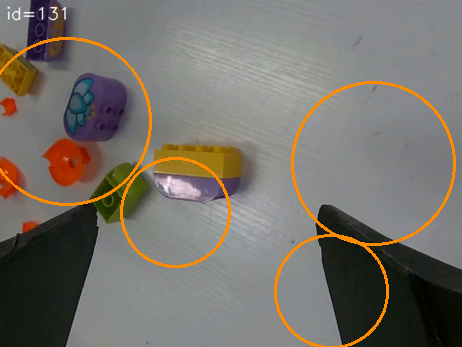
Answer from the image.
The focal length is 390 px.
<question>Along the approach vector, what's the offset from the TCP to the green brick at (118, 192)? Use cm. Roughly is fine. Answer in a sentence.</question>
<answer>In the pointing direction, the distance still to close between the jaws and the green brick at (118, 192) is 12 cm.</answer>
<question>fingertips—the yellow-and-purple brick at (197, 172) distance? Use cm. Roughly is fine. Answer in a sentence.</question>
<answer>The Euclidean distance from the gripper fingertips to the yellow-and-purple brick at (197, 172) is 14 cm.</answer>
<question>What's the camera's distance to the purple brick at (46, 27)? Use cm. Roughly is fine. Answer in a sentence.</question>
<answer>The camera sees the purple brick at (46, 27) at a depth of 38 cm.</answer>
